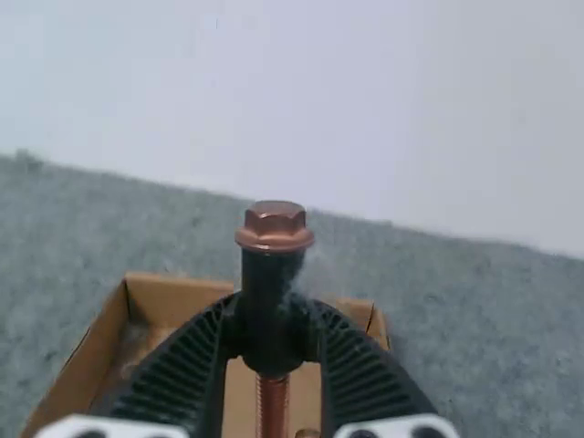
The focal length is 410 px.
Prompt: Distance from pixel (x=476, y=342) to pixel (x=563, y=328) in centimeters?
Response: 7.5 cm

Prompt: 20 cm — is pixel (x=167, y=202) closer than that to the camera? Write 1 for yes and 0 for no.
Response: 0

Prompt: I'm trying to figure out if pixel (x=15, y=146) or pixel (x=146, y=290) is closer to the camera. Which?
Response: pixel (x=146, y=290)

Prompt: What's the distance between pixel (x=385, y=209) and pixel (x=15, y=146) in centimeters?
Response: 39.3 cm

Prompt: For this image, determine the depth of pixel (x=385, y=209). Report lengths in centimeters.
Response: 40.2 cm

